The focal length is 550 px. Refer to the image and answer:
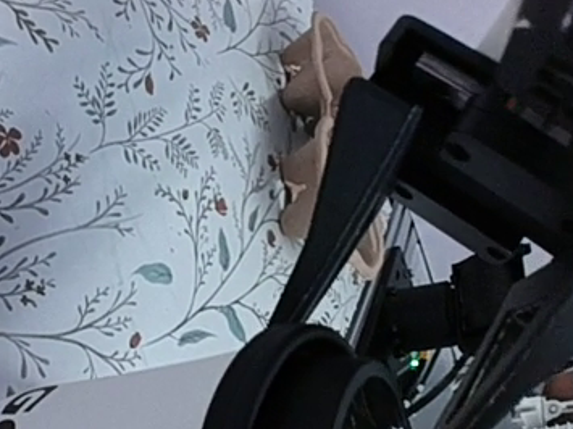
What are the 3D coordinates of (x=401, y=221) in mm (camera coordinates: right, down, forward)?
(137, 9, 651)

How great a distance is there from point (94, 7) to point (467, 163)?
7.69 inches

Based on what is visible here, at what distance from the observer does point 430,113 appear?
0.16 m

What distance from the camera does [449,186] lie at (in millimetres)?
178

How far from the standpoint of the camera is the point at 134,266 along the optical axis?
0.24 metres

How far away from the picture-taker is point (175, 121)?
288 mm

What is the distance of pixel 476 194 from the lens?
171 mm

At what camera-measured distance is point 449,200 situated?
0.18 m

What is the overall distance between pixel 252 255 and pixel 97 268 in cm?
12.8

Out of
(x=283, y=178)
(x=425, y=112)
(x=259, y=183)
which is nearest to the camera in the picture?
(x=425, y=112)

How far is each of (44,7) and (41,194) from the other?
3.42 inches

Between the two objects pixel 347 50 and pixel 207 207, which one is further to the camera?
pixel 347 50

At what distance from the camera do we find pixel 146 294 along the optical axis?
0.787 ft

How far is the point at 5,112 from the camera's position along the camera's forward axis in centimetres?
18.9

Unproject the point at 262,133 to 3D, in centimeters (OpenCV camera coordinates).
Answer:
(-1.7, -5.7, 37.9)

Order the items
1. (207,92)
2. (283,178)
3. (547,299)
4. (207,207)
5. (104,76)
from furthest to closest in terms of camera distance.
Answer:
(283,178) → (207,92) → (207,207) → (104,76) → (547,299)

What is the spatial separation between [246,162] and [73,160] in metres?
0.15

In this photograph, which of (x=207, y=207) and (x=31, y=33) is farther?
(x=207, y=207)

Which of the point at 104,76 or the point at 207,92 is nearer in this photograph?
the point at 104,76

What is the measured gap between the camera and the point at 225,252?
0.30 m

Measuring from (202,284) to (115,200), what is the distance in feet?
0.23

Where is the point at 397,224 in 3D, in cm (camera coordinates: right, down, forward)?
(12.9, 1.3, 63.2)

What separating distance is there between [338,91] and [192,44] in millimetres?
184
